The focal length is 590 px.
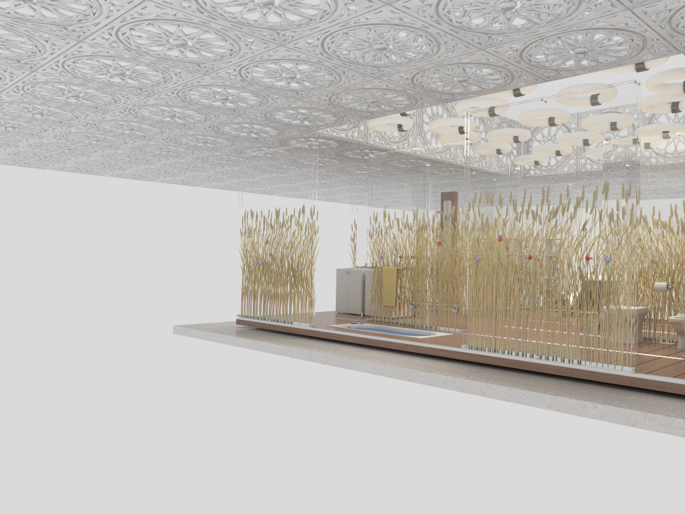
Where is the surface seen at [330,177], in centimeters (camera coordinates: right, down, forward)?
(-28, -179, 1328)

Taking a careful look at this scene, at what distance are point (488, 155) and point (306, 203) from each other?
2946mm

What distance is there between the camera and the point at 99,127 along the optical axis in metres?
8.53

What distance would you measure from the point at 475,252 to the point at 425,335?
6.44ft

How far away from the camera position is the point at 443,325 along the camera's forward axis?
8212 mm

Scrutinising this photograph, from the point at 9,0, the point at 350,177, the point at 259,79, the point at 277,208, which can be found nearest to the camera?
the point at 9,0

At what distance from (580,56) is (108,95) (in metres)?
5.04

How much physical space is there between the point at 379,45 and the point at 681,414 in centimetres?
379

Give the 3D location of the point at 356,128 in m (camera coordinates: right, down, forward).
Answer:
(0.21, -2.01, 9.27)

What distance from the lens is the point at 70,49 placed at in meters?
5.32

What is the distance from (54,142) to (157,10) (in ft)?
20.5

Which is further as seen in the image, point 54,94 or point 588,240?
point 54,94

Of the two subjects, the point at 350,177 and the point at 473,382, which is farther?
the point at 350,177

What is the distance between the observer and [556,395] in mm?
5042

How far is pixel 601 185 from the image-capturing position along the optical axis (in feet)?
17.9

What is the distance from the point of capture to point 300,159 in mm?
8513

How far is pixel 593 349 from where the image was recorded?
5.50m

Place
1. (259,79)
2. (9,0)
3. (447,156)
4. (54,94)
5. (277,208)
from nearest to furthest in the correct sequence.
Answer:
(9,0) → (259,79) → (54,94) → (447,156) → (277,208)

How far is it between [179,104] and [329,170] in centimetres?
539

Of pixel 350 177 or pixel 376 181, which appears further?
pixel 350 177

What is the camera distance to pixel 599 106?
5.49m

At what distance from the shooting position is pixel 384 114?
24.5 feet

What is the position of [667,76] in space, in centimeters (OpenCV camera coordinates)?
(356, -197, 650)
